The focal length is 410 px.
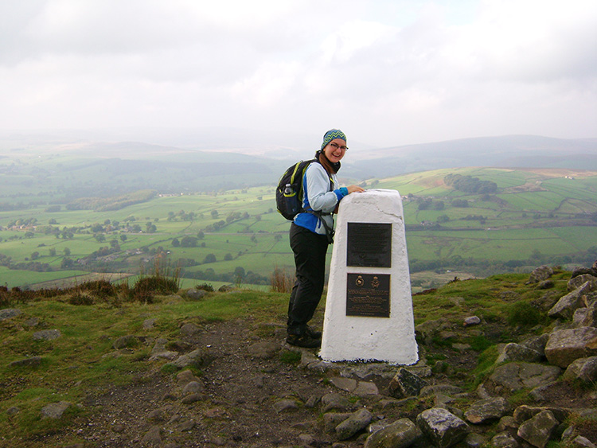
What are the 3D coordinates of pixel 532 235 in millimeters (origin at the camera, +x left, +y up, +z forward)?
(-21384, -1017, 37156)

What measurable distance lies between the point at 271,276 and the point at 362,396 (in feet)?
20.7

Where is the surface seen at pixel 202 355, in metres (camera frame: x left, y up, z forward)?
(1.26, -1.73, 5.35)

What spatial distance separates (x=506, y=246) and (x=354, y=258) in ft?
109

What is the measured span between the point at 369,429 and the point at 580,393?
1.70 m

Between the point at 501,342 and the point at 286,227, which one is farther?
the point at 286,227

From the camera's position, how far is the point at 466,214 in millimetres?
46844

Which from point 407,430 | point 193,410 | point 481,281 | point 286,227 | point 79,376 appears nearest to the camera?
point 407,430

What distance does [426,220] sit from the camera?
43656 mm

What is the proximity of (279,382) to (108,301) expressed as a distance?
16.3 ft

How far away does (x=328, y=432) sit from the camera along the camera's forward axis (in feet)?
12.0

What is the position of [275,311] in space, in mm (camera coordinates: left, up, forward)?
(439, -1637, 7613)

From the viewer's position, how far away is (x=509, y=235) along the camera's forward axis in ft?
123

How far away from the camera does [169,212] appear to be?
64.0 meters

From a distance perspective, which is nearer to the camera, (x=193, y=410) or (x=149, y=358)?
(x=193, y=410)

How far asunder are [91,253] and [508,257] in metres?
33.1

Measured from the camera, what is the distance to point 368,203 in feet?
16.9

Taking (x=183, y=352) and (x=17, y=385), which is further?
(x=183, y=352)

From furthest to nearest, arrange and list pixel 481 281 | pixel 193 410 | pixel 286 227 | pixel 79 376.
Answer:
pixel 286 227, pixel 481 281, pixel 79 376, pixel 193 410

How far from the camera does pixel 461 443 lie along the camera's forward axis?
3.01m

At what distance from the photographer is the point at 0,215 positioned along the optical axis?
68562 millimetres

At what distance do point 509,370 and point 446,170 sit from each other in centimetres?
7083

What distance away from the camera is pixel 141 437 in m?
3.60
